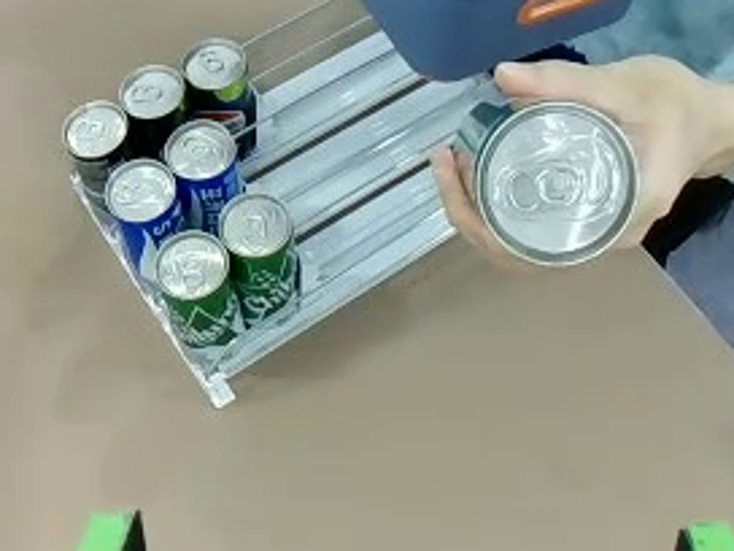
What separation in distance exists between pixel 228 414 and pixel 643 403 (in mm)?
332

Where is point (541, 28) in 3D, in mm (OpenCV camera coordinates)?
(108, -154, 588)

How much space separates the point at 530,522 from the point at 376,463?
0.127 metres

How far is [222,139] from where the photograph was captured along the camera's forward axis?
700mm

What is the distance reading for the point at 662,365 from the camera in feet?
2.543

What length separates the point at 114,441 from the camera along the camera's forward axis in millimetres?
741

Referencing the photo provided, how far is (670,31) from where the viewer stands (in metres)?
0.753

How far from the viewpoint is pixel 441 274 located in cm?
80.6

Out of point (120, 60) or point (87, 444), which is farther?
point (120, 60)

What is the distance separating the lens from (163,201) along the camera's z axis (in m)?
0.671

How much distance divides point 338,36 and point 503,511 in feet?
1.546

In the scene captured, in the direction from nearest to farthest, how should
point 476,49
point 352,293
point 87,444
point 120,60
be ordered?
1. point 476,49
2. point 87,444
3. point 352,293
4. point 120,60

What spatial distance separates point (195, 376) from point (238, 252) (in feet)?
0.497

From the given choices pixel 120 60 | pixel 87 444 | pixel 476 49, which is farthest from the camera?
pixel 120 60

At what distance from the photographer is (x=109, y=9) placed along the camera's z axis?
0.929 metres

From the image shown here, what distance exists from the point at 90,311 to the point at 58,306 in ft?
0.097

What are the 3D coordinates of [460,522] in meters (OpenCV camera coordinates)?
(0.070, 0.187, 0.718)

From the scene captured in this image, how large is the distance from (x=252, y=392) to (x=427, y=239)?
19.6cm

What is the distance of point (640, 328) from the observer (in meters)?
0.788

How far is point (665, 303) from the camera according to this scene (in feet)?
2.620

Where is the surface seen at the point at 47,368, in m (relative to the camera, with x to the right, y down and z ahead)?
(-0.263, 0.076, 0.767)
